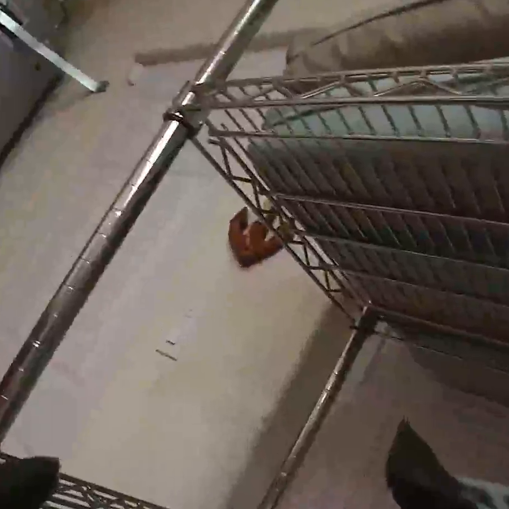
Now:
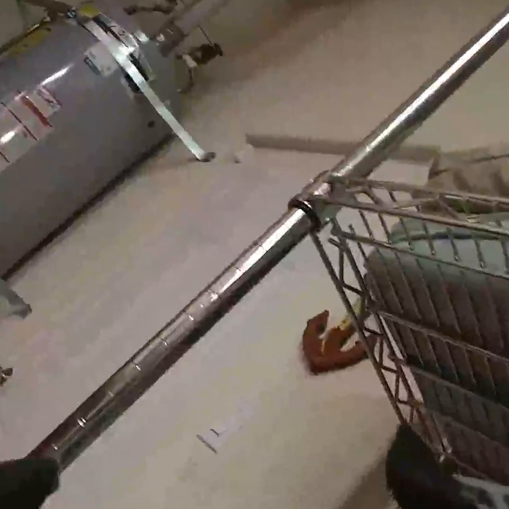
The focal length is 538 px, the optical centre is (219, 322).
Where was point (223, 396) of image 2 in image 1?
[170, 309]
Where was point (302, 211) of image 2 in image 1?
[176, 122]
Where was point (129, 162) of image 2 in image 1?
[26, 111]
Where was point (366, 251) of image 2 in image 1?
[243, 143]
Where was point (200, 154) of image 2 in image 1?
[93, 85]
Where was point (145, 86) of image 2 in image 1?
[20, 31]
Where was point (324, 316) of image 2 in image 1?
[243, 213]
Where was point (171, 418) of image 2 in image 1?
[130, 343]
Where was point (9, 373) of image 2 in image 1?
out of view
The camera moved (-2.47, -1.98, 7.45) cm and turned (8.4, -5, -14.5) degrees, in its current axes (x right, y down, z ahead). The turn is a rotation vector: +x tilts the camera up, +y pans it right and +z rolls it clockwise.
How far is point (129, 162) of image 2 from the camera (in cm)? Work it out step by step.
Same point in image 1: (26, 111)
Lens distortion: too large to triangulate
Depth by eye ≈ 217.9 cm
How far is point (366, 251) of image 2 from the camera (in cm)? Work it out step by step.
Same point in image 1: (243, 143)
Lens distortion: small
With the camera's turn undone = (243, 143) rotated by (-8.4, 5, 14.5) degrees = (322, 242)
Shift in x = 322 − 366 = -44 px
Pixels from centre = 322 − 219 = 103 px
Depth = (focal length × move right − pixels from centre × move ahead) ÷ shift = (538 × (-2.47) − 103 × 7.45) ÷ (-44) = (-1328.86 − 767.35) ÷ (-44) = -2096.21 ÷ (-44) = 47.6 cm
